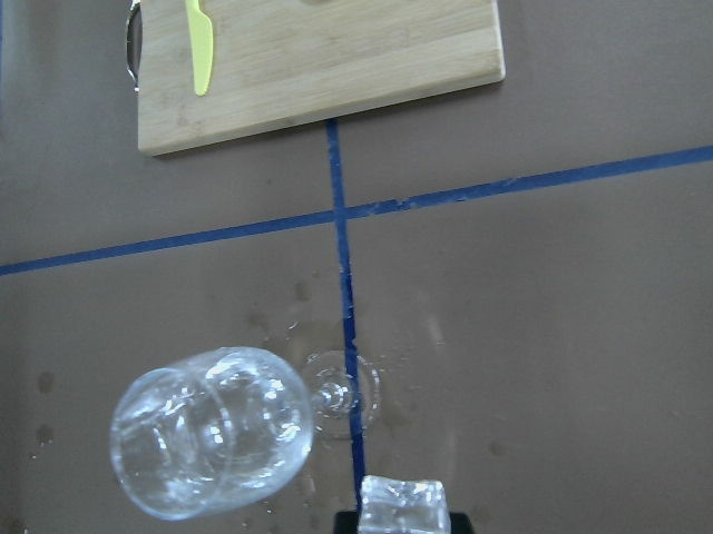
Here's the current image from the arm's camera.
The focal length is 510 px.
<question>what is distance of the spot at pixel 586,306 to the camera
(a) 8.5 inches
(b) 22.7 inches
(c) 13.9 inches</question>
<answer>(c)</answer>
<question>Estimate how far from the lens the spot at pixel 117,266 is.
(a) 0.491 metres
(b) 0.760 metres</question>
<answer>(a)</answer>
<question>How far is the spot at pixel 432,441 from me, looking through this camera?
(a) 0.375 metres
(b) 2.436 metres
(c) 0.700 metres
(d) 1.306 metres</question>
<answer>(a)</answer>
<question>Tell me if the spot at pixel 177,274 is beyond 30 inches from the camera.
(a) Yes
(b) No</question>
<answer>(b)</answer>
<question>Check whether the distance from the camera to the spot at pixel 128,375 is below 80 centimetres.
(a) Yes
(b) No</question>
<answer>(a)</answer>
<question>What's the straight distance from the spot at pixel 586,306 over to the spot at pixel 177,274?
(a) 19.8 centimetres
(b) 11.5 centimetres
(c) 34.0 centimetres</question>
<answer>(c)</answer>
